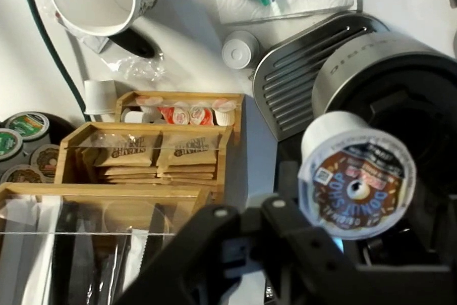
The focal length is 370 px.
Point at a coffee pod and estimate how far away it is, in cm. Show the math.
Position in the image: (356, 177)
Endpoints: (300, 171), (415, 182)
Span in pixels = √((415 − 300)² + (182 − 171)²) = 116 px
Real span ≈ 4.8 cm
Distance from the camera = focal length × real span / span in pixels = 370 × 4.8 / 116 = 15.3 cm
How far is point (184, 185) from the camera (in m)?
0.403
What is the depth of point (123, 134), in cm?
41.6
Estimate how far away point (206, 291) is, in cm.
9.9
